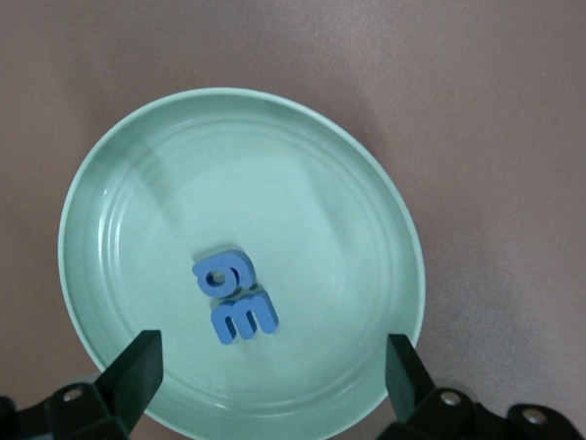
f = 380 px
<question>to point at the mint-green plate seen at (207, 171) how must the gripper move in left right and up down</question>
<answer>Left 40 millimetres; up 78 millimetres.</answer>
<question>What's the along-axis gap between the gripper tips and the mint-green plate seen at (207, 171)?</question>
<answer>About 54 millimetres.</answer>
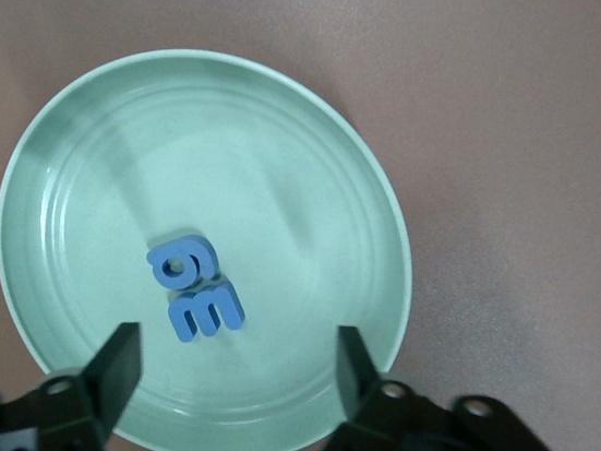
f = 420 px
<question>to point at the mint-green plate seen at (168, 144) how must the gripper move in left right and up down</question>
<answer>Left 37 millimetres; up 82 millimetres.</answer>
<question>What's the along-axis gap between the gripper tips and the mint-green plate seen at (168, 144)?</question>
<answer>About 50 millimetres.</answer>
